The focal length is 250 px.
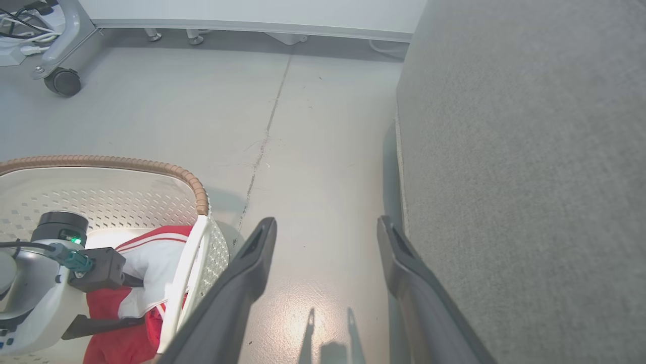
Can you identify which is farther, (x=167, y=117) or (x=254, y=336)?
(x=167, y=117)

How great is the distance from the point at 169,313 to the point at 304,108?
0.459 m

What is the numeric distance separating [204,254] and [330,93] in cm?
46.6

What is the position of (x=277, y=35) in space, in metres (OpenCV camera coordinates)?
(-0.116, -0.423, 0.616)

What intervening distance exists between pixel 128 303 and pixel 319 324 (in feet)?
0.783

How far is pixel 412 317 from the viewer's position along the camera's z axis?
0.232 ft

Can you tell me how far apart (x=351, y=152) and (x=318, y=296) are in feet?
0.883

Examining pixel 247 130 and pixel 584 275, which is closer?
pixel 584 275

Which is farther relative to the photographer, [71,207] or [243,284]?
[71,207]

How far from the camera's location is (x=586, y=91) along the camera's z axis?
0.331 ft

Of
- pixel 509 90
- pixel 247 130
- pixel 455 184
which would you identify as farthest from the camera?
pixel 247 130

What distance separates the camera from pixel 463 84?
7.11 inches

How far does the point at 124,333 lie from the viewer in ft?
0.945

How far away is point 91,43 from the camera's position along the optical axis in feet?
2.019

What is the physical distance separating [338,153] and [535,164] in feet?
1.231

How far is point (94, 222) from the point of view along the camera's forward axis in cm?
35.4

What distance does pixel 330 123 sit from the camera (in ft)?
1.682

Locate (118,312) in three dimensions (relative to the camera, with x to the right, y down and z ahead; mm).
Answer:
(-250, 134, 292)

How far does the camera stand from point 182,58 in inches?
23.70

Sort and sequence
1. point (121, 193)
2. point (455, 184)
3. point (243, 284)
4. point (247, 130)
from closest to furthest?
1. point (243, 284)
2. point (455, 184)
3. point (121, 193)
4. point (247, 130)

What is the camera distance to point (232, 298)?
0.068 meters

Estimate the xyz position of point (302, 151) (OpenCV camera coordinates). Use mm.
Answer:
(-40, -98, 475)

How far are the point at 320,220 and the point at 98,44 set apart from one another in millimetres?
776
